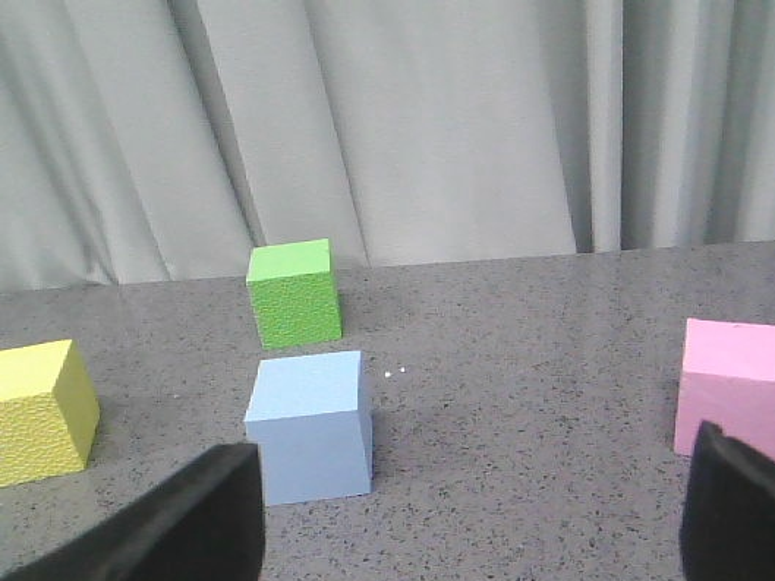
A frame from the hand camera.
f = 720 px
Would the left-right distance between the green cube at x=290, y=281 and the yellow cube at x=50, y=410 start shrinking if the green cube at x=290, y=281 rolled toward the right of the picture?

no

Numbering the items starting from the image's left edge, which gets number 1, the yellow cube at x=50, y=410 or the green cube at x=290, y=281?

the yellow cube

